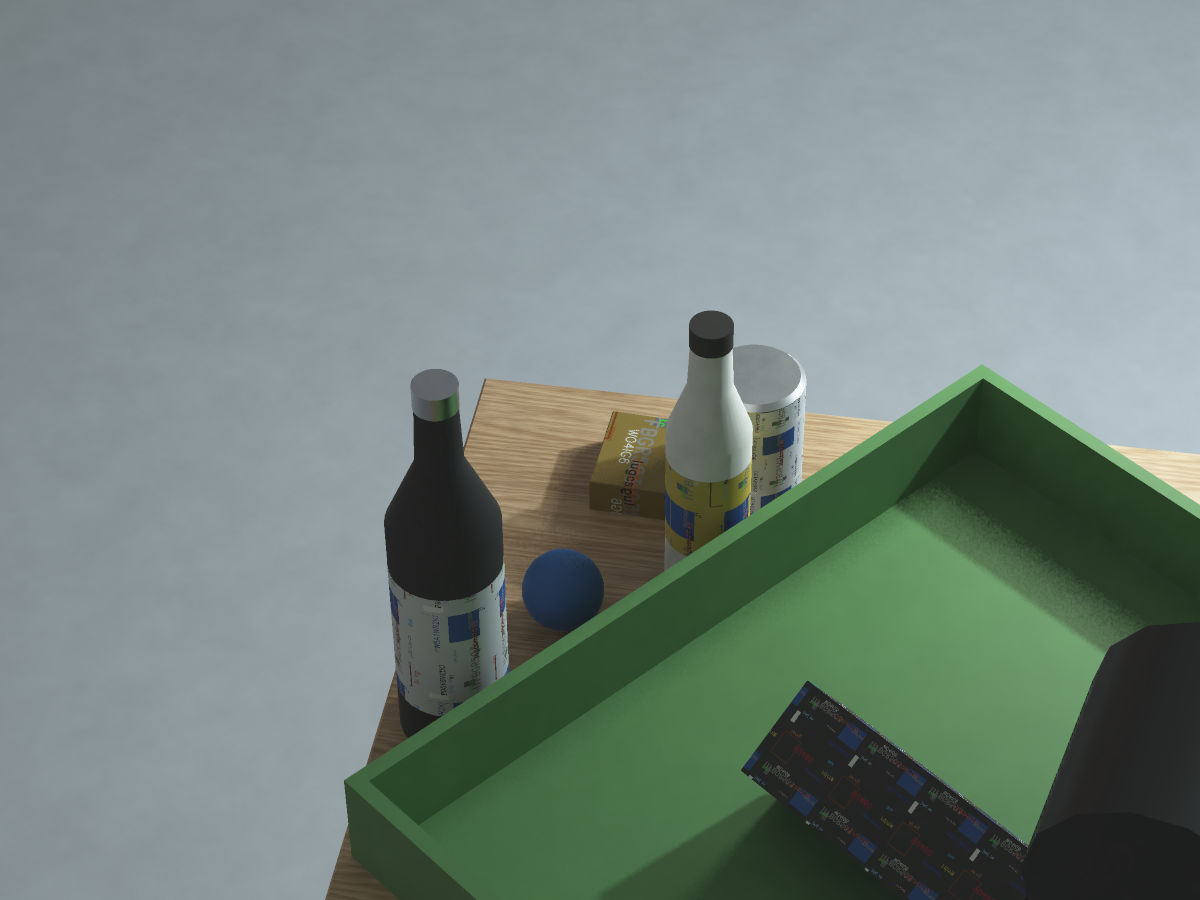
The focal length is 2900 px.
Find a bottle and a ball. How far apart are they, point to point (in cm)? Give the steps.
Bottle: pixel (706, 444), depth ~ 197.5 cm
Ball: pixel (562, 589), depth ~ 201.0 cm
Gap in the image plane ~ 14.1 cm
Depth gap = 201.0 - 197.5 = 3.5 cm
Distance = sqrt(gap in the image plane**2 + depth gap**2) = sqrt(14.1**2 + 3.5**2) = 14.5 cm
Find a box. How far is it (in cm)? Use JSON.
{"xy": [631, 467], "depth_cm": 213.3}
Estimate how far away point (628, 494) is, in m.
2.12
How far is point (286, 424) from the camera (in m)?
3.15
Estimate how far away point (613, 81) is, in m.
3.62
